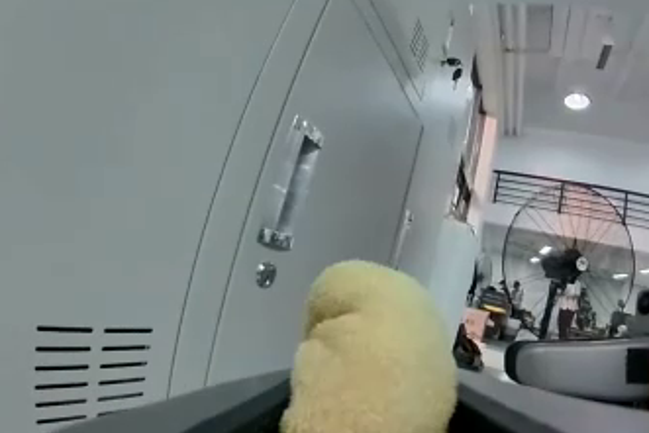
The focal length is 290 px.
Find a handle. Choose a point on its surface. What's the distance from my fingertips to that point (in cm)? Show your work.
Where the fingertips would meet: at (384, 363), depth ≈ 11.0 cm
Handle: at (289, 192), depth ≈ 24.1 cm
Ahead = object depth - fingertip depth = 24.1 - 11.0 = 13.1 cm
Right of the fingertips ≈ -7.1 cm
Down from the fingertips ≈ -8.3 cm
Total distance = √(ahead² + right² + down²) = √(13.1² + (-7.1)² + (-8.3)²) = 17.1 cm
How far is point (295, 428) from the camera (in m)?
0.074
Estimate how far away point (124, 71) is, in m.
0.114
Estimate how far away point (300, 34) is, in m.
0.213
